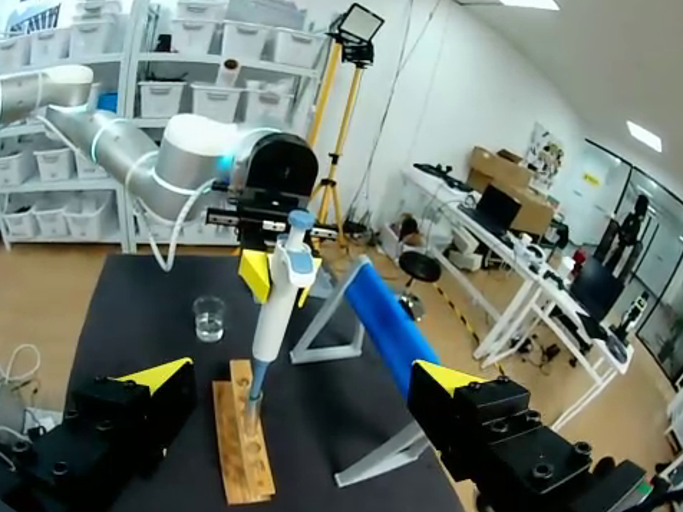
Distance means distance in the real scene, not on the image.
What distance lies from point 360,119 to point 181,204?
93.67 inches

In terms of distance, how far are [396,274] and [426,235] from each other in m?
0.561

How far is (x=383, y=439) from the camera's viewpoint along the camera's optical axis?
508mm

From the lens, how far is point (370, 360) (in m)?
0.679

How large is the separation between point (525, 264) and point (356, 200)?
1.751m

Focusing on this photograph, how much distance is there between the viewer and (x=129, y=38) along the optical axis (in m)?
1.049

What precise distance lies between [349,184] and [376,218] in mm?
544

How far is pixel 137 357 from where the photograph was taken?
0.483m

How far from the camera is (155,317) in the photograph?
587 mm

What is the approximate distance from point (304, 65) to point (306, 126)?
0.413 m

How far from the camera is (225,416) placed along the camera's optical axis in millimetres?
441

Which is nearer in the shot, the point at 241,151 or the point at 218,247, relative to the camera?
the point at 241,151

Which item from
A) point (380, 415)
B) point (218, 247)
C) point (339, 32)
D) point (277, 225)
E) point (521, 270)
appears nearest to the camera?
point (277, 225)

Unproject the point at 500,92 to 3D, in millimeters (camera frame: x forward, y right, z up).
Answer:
(2824, 1917, 1885)

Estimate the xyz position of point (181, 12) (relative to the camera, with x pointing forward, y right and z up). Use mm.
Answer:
(1161, -882, 1462)

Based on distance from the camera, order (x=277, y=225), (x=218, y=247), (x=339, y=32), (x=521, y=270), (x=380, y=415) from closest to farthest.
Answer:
(x=277, y=225) < (x=380, y=415) < (x=339, y=32) < (x=521, y=270) < (x=218, y=247)

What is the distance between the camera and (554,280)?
1.519 meters

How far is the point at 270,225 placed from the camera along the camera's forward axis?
292 millimetres

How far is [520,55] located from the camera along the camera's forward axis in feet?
8.550

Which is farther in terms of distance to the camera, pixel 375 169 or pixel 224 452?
pixel 375 169

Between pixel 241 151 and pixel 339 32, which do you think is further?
pixel 339 32

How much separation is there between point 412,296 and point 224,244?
59.01 inches

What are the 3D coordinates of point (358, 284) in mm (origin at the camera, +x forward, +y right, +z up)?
(510, 28, -48)
